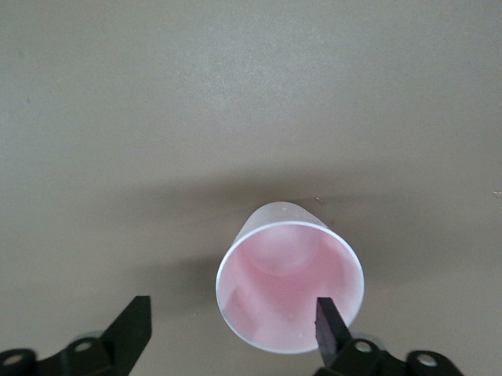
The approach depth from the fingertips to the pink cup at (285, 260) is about 7.0 cm.
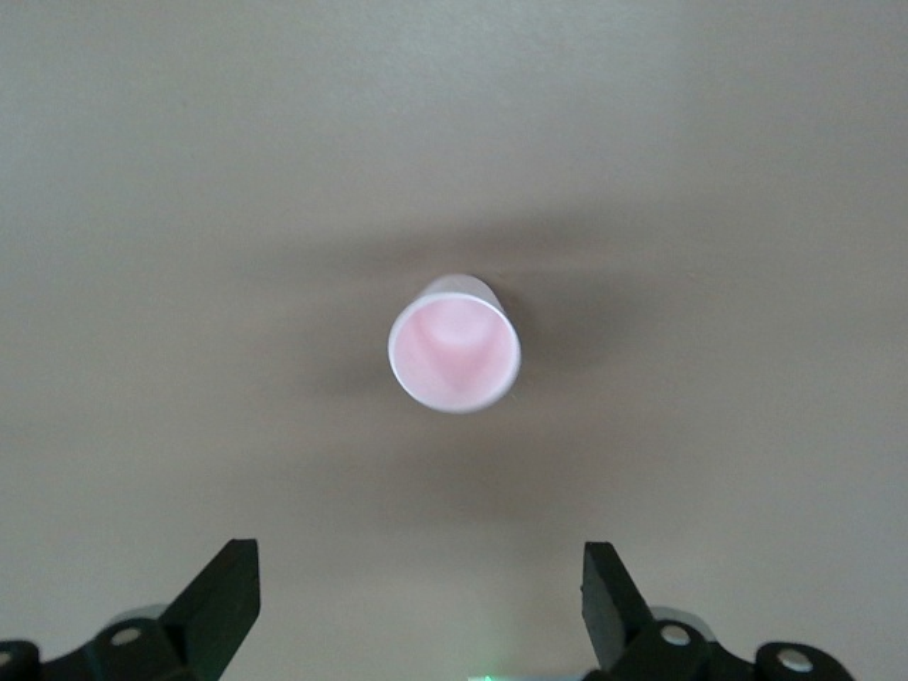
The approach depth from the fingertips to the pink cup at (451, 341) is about 24.3 cm.
